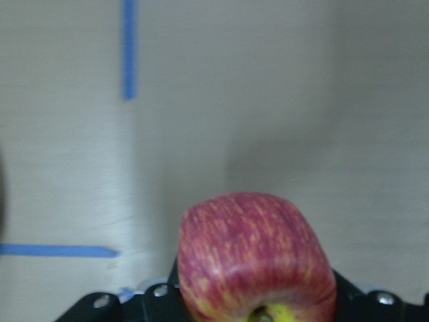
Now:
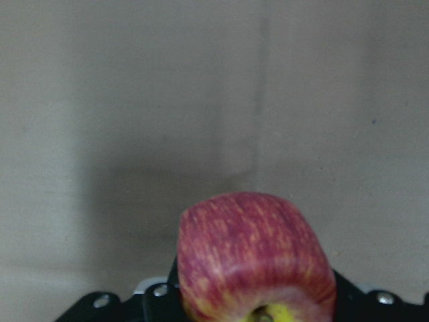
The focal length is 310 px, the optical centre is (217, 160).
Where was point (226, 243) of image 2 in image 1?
moved
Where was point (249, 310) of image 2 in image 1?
moved
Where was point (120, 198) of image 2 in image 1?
[328, 193]
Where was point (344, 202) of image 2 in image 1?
out of view
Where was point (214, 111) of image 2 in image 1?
[402, 126]
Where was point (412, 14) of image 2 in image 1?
out of view
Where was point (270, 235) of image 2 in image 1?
moved
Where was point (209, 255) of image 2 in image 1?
moved
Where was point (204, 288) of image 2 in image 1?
moved
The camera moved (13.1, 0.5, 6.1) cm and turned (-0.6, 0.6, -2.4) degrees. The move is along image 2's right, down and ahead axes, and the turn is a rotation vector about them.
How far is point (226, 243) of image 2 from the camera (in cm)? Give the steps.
Same point in image 1: it moved, so can't triangulate
Estimated depth ≈ 12.0 cm
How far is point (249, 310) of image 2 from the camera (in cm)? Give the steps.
Same point in image 1: it moved, so can't triangulate
Estimated depth ≈ 11.3 cm
